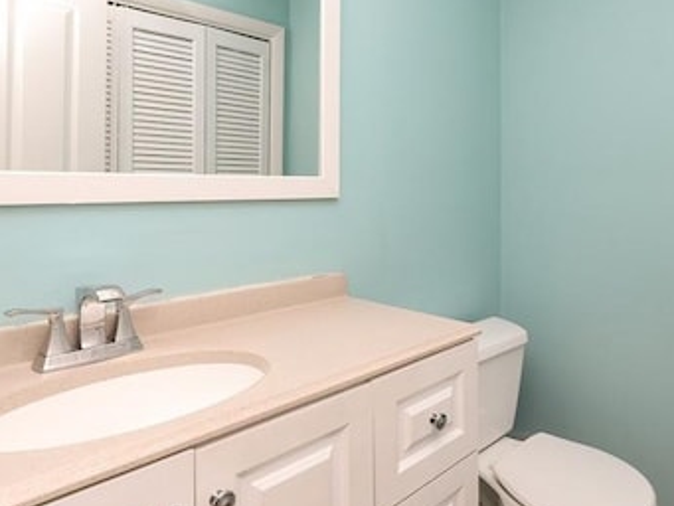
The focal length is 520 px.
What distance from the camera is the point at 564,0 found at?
64.3 inches

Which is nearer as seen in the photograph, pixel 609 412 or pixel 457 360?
pixel 457 360

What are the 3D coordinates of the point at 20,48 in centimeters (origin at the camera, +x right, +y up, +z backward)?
(-55, 38, -105)

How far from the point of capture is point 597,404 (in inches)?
67.1

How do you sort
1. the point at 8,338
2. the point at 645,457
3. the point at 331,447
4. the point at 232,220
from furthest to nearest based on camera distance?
the point at 645,457, the point at 232,220, the point at 8,338, the point at 331,447

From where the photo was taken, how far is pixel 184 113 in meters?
1.22

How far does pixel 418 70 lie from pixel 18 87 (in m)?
1.02

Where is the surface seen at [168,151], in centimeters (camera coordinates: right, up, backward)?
(-34, 23, -121)

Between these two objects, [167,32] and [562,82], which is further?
[562,82]

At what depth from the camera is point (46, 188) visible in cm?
108

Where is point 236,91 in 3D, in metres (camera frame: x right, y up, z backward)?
(-0.23, 0.39, -1.31)

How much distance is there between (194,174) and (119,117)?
181 mm

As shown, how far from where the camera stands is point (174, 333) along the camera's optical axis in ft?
4.01

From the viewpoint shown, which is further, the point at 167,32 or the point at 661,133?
the point at 661,133

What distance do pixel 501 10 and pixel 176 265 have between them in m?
1.49

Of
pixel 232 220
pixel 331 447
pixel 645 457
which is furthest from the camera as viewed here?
pixel 645 457

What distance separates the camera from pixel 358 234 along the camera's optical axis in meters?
1.52

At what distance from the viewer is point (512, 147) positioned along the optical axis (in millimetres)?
1884

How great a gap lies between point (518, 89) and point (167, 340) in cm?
144

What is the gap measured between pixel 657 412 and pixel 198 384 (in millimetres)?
1365

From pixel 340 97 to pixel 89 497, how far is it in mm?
1057

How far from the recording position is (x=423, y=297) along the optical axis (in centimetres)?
172

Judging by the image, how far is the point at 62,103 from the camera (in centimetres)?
110
